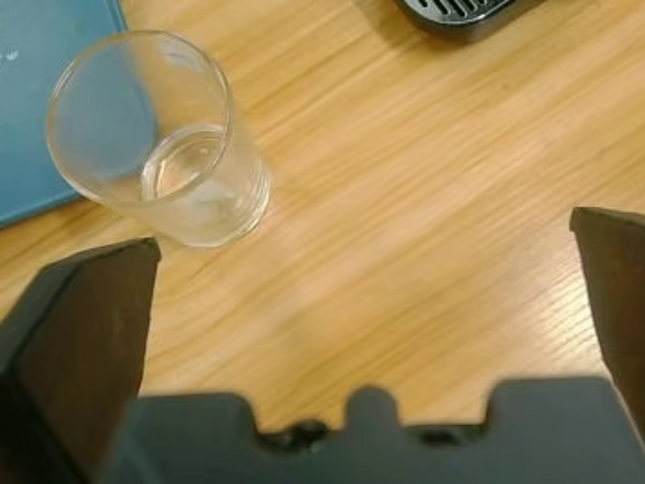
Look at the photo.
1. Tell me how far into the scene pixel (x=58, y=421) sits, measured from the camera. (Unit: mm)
Roughly 81 millimeters
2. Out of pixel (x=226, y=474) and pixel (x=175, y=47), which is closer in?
Pixel (x=226, y=474)
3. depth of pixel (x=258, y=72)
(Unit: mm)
Roughly 306 millimeters
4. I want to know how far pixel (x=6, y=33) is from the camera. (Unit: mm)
Roughly 326 millimeters
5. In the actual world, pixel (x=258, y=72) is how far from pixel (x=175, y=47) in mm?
Roughly 85 millimeters
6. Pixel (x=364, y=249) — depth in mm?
Roughly 276 millimeters
